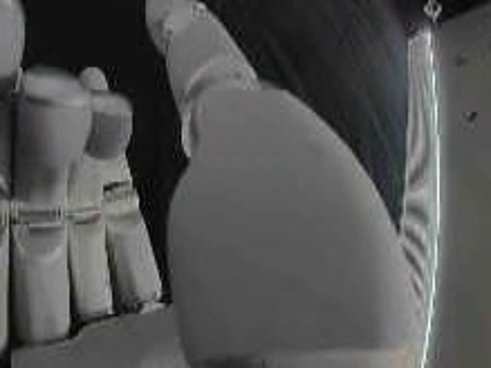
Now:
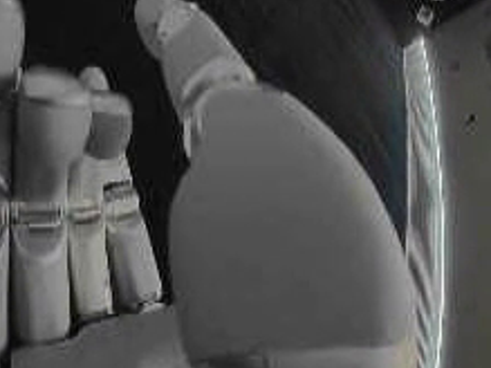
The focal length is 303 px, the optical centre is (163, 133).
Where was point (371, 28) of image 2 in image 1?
[377, 13]
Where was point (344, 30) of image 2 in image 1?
[351, 12]
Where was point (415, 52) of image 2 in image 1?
[421, 44]
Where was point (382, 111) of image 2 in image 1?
[384, 97]
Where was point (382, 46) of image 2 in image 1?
[388, 32]
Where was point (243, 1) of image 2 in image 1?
out of view
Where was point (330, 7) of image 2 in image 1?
out of view
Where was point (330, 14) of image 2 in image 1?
out of view
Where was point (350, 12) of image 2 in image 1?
out of view
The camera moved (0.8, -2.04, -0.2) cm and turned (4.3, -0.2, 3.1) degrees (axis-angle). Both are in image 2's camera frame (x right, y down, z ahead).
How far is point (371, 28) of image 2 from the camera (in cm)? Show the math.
Same point in image 1: (377, 13)
Lens distortion: too large to triangulate
Depth ~ 158.9 cm
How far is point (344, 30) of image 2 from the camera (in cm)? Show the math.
Same point in image 1: (351, 12)
Lens distortion: too large to triangulate
Depth ~ 133.0 cm
